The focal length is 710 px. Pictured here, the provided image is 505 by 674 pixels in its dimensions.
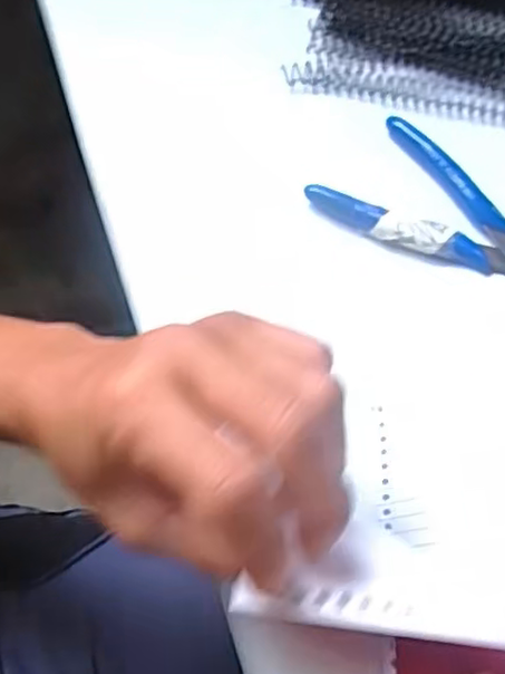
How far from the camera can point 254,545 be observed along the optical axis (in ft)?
0.581

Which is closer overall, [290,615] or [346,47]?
[290,615]

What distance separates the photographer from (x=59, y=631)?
0.386m

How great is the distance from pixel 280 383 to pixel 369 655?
13.5cm

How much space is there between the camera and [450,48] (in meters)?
0.413

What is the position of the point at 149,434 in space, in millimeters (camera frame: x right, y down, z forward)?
(-26, 25, 182)

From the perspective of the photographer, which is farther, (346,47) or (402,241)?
(346,47)

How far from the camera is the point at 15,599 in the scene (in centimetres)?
38.3

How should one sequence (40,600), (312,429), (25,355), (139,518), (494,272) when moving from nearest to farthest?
1. (312,429)
2. (139,518)
3. (25,355)
4. (494,272)
5. (40,600)

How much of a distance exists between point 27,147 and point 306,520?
101.7cm

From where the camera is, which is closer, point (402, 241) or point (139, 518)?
point (139, 518)

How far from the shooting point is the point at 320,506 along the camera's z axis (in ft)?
0.617

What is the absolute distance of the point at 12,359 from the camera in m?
0.256

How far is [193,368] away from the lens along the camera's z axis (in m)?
0.194

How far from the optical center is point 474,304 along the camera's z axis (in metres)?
0.346

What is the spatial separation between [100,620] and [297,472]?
0.276m

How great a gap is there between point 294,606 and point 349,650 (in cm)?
8.8

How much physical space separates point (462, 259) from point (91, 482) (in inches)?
8.58

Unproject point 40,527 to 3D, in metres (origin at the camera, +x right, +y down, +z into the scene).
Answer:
(-0.131, 0.118, 0.438)

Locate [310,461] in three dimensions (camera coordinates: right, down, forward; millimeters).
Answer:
(15, 32, 183)

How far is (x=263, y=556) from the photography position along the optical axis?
0.180 metres

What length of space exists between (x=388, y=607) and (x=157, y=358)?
9.6 cm

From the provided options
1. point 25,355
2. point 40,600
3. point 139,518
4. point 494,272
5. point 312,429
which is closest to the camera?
point 312,429
